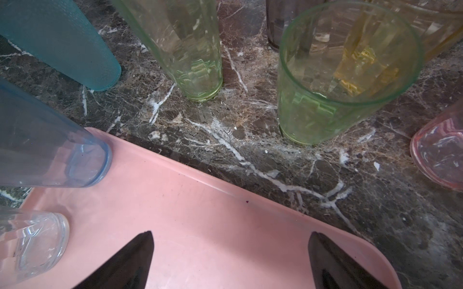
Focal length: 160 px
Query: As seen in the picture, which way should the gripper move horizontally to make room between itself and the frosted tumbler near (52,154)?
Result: right
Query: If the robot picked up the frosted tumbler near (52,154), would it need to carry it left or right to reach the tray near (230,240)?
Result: right
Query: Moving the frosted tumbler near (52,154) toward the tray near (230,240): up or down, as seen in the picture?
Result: down
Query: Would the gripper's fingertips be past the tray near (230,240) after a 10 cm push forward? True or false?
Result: true
